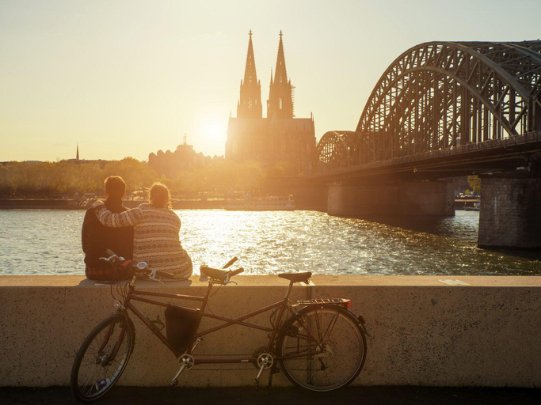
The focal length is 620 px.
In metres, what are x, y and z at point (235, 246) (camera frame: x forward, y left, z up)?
(48.89, 2.76, -3.48)

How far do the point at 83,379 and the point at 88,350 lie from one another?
9.9 inches

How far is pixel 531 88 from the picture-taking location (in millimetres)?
57616

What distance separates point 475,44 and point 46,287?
6445cm

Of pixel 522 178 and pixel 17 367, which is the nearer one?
pixel 17 367

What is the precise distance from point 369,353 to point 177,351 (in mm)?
1934

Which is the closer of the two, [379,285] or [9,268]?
[379,285]

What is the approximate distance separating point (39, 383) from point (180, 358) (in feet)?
4.83

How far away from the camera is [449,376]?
6277 mm

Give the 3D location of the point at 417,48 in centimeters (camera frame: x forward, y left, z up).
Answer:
(7805, -1848, 1933)

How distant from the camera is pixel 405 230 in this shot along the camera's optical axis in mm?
65276

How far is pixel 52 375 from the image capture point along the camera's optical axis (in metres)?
6.03

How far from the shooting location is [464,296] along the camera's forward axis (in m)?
6.18

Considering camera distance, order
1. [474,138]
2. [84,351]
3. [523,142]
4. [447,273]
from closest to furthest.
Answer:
[84,351]
[447,273]
[523,142]
[474,138]

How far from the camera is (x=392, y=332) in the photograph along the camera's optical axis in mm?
6239

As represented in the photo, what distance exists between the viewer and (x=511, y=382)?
6245 millimetres

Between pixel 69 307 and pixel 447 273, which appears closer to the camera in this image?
pixel 69 307

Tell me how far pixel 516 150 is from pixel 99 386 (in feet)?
145

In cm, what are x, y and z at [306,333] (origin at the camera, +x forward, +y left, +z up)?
(590, -35, -125)

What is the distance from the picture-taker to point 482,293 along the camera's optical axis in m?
6.17

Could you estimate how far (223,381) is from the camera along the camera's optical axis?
6.18 metres

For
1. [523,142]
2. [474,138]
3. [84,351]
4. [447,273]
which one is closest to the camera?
[84,351]

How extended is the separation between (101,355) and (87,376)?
221mm
